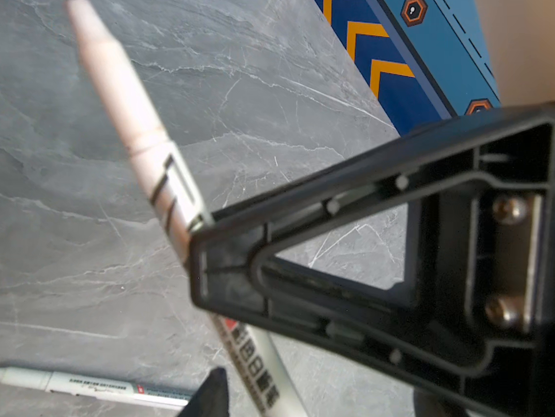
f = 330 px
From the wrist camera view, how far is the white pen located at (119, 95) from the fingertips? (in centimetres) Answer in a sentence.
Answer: I estimate 8.6 centimetres.
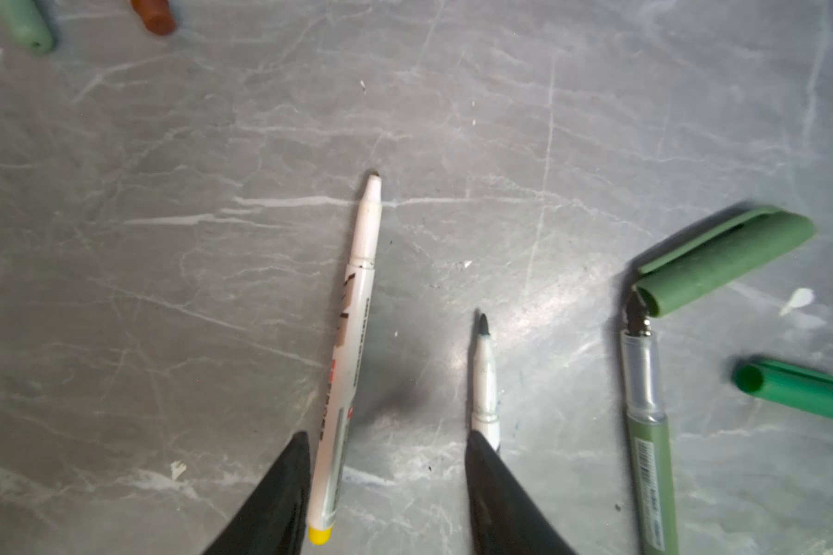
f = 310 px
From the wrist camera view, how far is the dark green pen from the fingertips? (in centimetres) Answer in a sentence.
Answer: I estimate 9.5 centimetres.
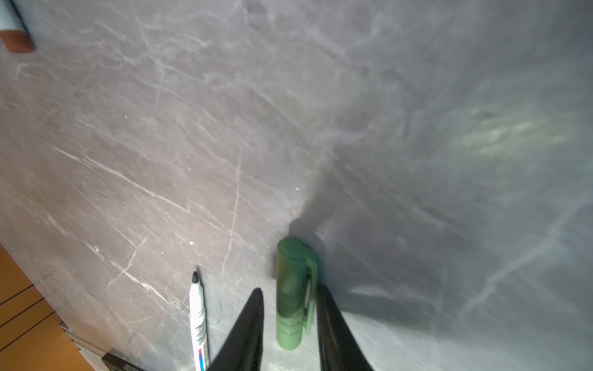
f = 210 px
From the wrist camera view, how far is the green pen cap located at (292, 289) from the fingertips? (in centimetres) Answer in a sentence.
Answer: I estimate 1.0 centimetres.
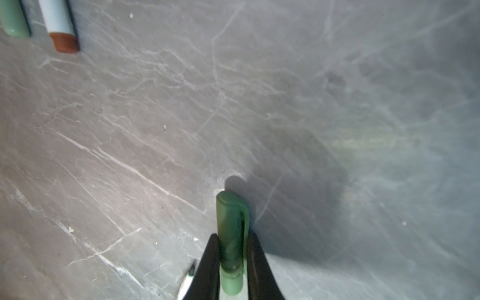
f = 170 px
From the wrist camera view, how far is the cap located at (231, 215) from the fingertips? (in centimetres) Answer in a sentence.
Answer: I estimate 2.4 centimetres.
